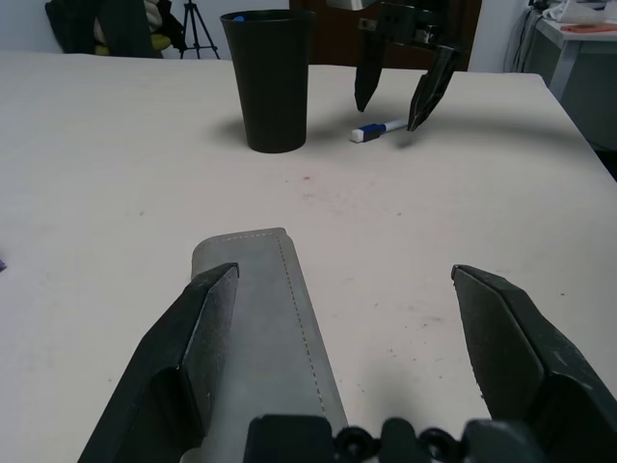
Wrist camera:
depth from camera for pixel (227, 180)
In mm, please. Digits only.
323
Depth check: which is nearer the camera, pixel (525, 121) or pixel (579, 246)?
pixel (579, 246)
Compare pixel (23, 22) with pixel (165, 422): which one is closer to the camera?
pixel (165, 422)
From the viewpoint of this shot, is pixel (445, 37) under 170 mm away? (yes/no)
no
